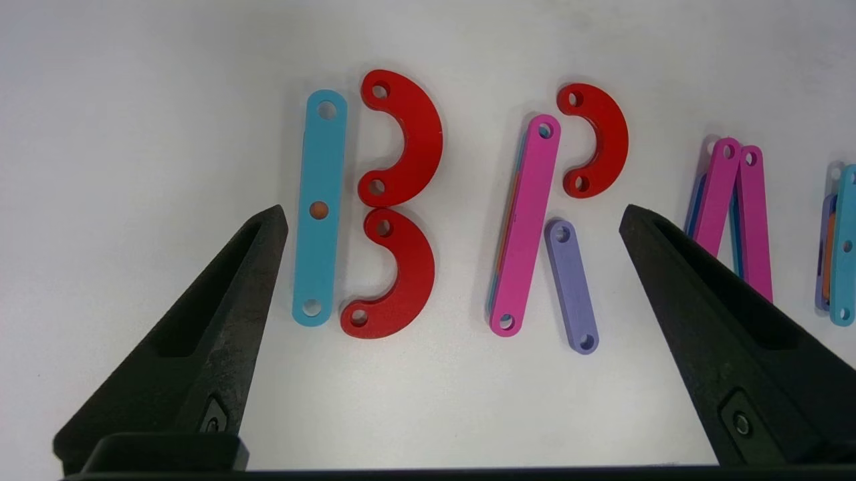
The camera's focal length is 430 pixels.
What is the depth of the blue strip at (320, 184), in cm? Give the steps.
True size ~ 12.0 cm
Opposite edges: (310, 325), (328, 90)
Apparent size = sqrt((328 - 310)**2 + (325 - 90)**2) = 236 px
Distance = focal length * true size / apparent size = 430 * 12.0 / 236 = 21.9 cm
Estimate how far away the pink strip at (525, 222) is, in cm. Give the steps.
True size ~ 13.1 cm
Opposite edges: (504, 336), (546, 114)
Apparent size = sqrt((546 - 504)**2 + (336 - 114)**2) = 226 px
Distance = focal length * true size / apparent size = 430 * 13.1 / 226 = 24.9 cm
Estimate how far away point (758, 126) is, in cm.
30.1
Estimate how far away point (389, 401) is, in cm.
24.8
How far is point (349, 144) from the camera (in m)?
0.231
